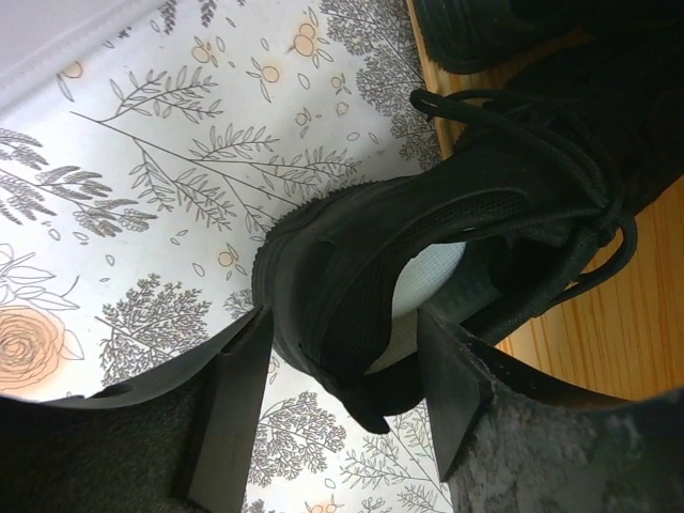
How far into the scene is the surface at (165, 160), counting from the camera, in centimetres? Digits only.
19.9
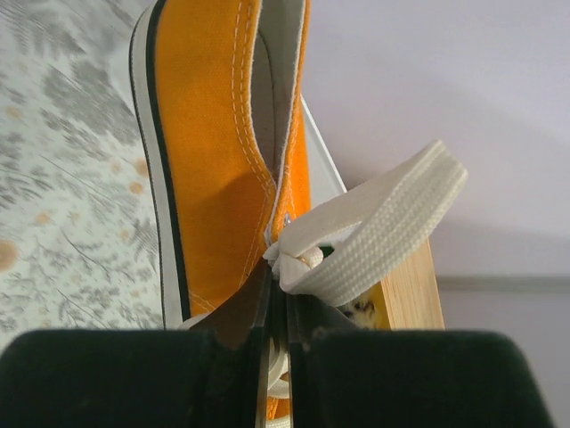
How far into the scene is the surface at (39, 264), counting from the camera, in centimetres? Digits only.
45.5
